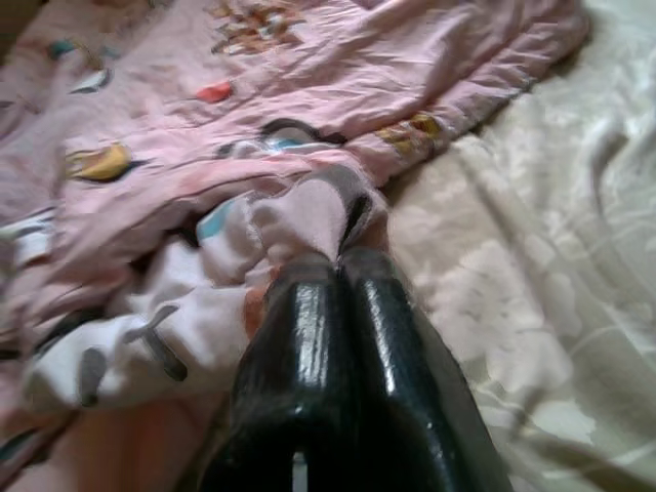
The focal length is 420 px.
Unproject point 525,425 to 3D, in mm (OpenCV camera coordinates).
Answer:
(109, 101, 223)

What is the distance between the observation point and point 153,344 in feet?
0.529

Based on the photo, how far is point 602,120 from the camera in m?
0.399

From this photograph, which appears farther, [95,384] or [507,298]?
[507,298]

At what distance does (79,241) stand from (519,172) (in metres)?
0.350

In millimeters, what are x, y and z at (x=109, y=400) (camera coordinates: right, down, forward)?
(-93, 68, 175)

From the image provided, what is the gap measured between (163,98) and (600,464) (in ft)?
1.900

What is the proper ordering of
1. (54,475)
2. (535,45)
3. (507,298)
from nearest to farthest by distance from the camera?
(54,475) → (507,298) → (535,45)

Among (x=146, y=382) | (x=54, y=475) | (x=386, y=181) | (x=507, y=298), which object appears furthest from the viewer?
(x=386, y=181)

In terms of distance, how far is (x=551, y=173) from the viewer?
14.18 inches

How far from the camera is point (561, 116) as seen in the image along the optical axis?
41.7 centimetres

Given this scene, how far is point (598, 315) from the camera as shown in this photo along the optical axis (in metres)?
0.260

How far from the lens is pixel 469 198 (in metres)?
0.352

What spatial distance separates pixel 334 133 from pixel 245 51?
0.374m

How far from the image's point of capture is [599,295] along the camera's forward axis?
0.889 ft

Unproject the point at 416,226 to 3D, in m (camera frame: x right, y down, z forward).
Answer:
(0.076, -0.013, 0.344)

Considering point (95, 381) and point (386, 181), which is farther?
point (386, 181)

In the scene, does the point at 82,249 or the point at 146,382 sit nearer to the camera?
the point at 146,382

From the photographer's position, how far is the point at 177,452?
8.61 inches

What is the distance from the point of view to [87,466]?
0.213 metres

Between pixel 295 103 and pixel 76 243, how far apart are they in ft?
0.849

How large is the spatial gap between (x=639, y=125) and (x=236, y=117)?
0.388 meters

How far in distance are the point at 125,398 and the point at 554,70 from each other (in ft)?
1.781
